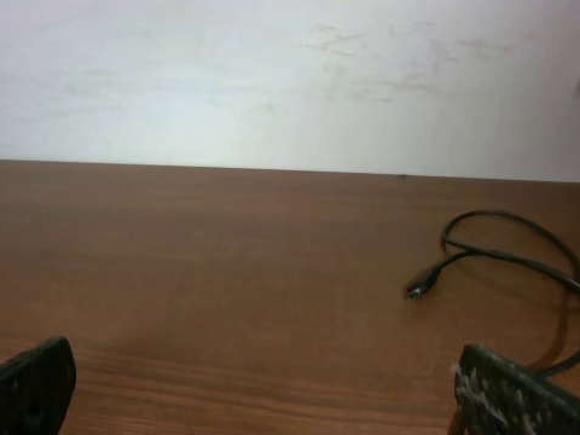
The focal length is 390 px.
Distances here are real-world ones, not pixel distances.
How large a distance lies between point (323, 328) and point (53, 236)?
33.9cm

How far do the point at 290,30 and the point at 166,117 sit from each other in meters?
0.23

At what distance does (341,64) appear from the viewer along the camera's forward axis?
55.4 centimetres

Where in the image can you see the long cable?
(520, 256)

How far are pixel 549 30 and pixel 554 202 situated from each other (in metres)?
0.23

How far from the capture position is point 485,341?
33.4 centimetres

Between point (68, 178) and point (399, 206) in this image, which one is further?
point (68, 178)

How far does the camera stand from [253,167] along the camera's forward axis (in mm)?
640

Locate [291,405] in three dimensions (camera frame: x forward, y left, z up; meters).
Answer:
(0.275, -0.001, -0.132)

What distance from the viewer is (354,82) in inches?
22.27

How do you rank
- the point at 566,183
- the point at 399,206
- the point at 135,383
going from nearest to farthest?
the point at 135,383
the point at 399,206
the point at 566,183

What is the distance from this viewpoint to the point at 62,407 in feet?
0.28

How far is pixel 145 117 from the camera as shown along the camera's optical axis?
60.8 centimetres

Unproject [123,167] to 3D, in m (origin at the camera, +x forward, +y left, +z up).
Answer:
(0.638, 0.277, 0.084)

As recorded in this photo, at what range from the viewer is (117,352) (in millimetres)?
309

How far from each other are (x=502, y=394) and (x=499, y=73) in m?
0.58

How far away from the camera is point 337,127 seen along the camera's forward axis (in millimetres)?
599

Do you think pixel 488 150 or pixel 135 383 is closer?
pixel 135 383
